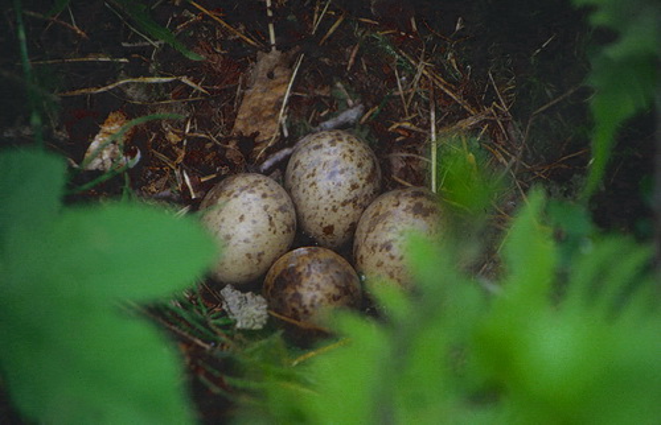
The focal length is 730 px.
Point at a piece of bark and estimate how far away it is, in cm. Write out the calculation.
Position in the image: (263, 98)
Edges: (251, 155), (278, 50)
Size in pixels = √((278 − 251)² + (155 − 50)²) = 108 px
Actual size ≈ 4.4 cm
Distance from the camera = focal length × actual size / size in pixels = 730 × 4.4 / 108 = 29.7 cm
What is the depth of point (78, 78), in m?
0.269
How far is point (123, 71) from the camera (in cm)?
27.8
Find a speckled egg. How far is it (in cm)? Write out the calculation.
Position in the image: (332, 185)
Edges: (327, 247), (336, 131)
Size in pixels = √((336 − 327)² + (247 − 131)²) = 116 px
Actual size ≈ 4.4 cm
Distance from the camera = focal length × actual size / size in pixels = 730 × 4.4 / 116 = 27.7 cm
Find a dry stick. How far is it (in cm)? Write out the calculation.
Position in the image: (134, 81)
Edges: (58, 94), (205, 90)
Size in pixels = √((205 − 58)² + (94 − 90)²) = 147 px
Actual size ≈ 5.6 cm
Distance from the camera = focal length × actual size / size in pixels = 730 × 5.6 / 147 = 27.8 cm
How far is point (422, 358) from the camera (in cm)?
16.4
